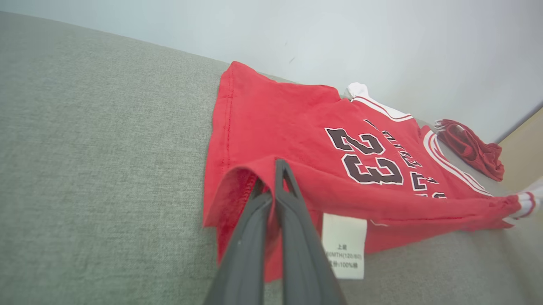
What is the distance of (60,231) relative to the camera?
0.103m

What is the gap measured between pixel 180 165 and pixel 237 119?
80 mm

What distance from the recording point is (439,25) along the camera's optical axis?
0.556m

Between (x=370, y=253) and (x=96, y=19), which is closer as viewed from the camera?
(x=370, y=253)

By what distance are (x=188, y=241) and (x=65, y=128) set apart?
4.85 inches

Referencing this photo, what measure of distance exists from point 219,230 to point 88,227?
0.071 meters

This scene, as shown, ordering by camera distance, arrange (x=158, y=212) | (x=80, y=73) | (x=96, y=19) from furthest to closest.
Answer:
(x=96, y=19)
(x=80, y=73)
(x=158, y=212)

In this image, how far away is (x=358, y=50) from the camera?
562 millimetres

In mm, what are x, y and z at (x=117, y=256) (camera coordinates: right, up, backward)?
(-81, -57, -106)

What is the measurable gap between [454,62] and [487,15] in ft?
0.478

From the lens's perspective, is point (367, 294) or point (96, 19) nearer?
point (367, 294)

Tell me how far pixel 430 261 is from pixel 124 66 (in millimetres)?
366

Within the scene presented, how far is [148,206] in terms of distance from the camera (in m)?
0.127

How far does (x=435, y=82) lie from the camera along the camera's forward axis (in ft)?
2.283

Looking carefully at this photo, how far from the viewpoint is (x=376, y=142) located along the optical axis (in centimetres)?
29.5

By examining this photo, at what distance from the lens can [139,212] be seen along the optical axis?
0.123 m

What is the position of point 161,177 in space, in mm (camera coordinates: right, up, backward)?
(-76, -21, -143)

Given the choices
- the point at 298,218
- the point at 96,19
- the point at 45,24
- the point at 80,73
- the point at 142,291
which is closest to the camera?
the point at 298,218

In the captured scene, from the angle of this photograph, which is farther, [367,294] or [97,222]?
[367,294]

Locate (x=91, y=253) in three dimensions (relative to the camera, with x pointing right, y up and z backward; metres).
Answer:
(-0.092, -0.055, -0.103)

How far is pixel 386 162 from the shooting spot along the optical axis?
262 millimetres

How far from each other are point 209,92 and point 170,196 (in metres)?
0.142

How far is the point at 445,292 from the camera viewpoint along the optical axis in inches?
6.48
